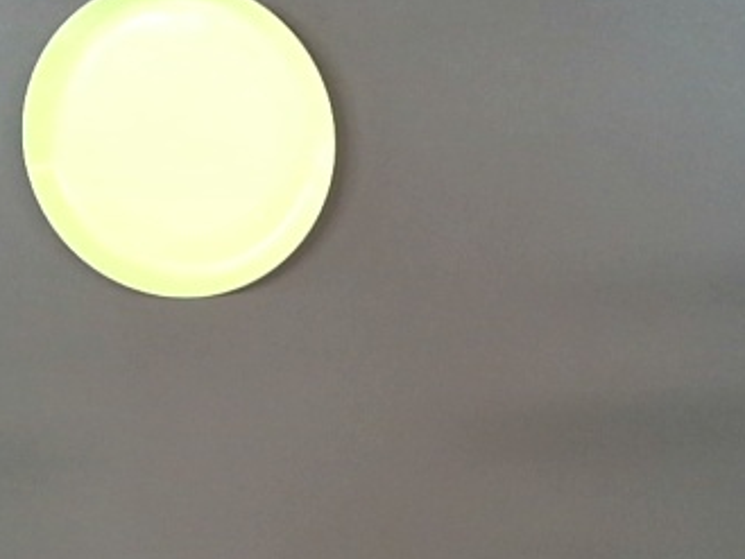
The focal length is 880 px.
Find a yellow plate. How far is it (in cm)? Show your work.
Location: (177, 112)
Edges: (23, 136), (334, 136)
Span in pixels = 334 - 23 = 311 px
Physical span: about 18.5 cm
Distance from the camera = focal length * physical span / span in pixels = 880 * 18.5 / 311 = 52.3 cm
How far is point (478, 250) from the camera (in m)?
0.548
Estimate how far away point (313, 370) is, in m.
0.571
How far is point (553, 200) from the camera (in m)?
0.538
